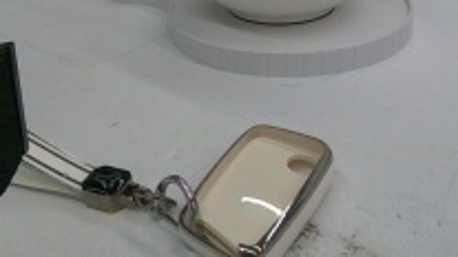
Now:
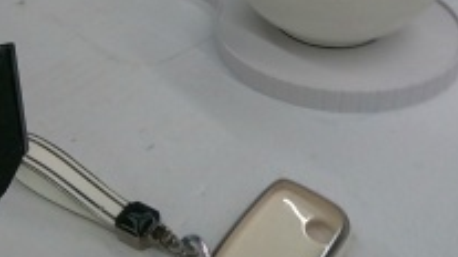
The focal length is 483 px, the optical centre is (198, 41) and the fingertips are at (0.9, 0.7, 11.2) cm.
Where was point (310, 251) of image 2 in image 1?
[295, 182]
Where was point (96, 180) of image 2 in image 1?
[59, 152]
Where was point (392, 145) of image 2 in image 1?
[360, 95]
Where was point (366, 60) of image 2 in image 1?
[322, 29]
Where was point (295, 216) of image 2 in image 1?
[274, 155]
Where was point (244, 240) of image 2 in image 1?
[225, 181]
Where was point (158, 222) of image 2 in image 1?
[129, 181]
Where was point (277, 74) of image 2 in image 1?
[238, 47]
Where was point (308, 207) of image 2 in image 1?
[286, 147]
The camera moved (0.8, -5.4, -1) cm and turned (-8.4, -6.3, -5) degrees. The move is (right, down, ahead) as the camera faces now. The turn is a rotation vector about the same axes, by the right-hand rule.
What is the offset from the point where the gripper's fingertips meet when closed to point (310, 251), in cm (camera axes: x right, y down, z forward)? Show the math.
Match in image 1: (295, 182)
Lens distortion: small
Without the rotation = (295, 182) rotated by (8.4, 6.3, 5) degrees = (338, 121)
Parallax in y = 121 - 251 = -130 px
Pixels from centre = 121 - 41 = 80 px
Depth = (focal length * move down - pixels from centre * move ahead) / parallax = (483 * (-5.4) - 80 * (-1)) / (-130) = (-2608.2 - (-80)) / (-130) = -2528.2 / (-130) = 19.4 cm
Right of the camera = (x - centre x) * depth / focal length = (310 - 198) * 19.4 / 483 = 4.5 cm
Down from the camera = (y - centre y) * depth / focal length = (251 - 41) * 19.4 / 483 = 8.4 cm
From the fingertips = (right, down, depth) - fingertips = (4.5, 8.4, 19.4) - (0.9, 0.7, 11.2) = (3.6, 7.7, 8.2) cm
Would the fingertips close on that exact spot? no
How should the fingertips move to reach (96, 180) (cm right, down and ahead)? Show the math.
Match in image 1: (59, 152)
Lens distortion: small
Without the rotation = (59, 152) rotated by (8.4, 6.3, 5) degrees = (112, 68)
Parallax in y = 68 - 180 = -112 px
Pixels from centre = 68 - 41 = 27 px
Depth = (focal length * move down - pixels from centre * move ahead) / parallax = (483 * (-5.4) - 27 * (-1)) / (-112) = (-2608.2 - (-27)) / (-112) = -2581.2 / (-112) = 23.0 cm
Right of the camera = (x - centre x) * depth / focal length = (96 - 198) * 23.0 / 483 = -4.9 cm
Down from the camera = (y - centre y) * depth / focal length = (180 - 41) * 23.0 / 483 = 6.6 cm
From the fingertips = (right, down, depth) - fingertips = (-4.9, 6.6, 23.0) - (0.9, 0.7, 11.2) = (-5.8, 5.9, 11.8) cm
Would the fingertips close on that exact spot? no
